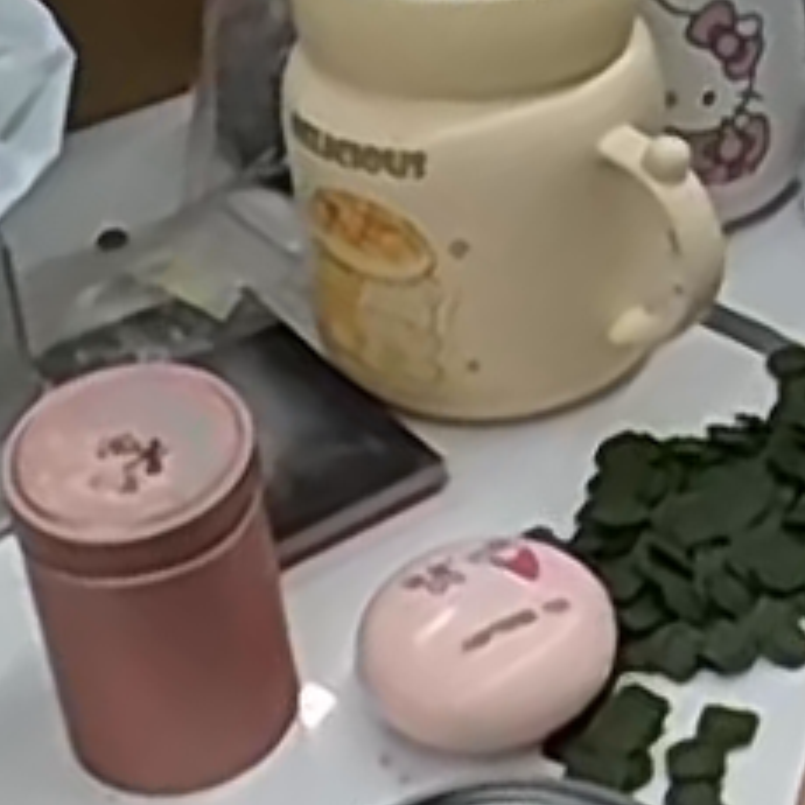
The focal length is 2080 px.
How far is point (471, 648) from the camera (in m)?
0.391
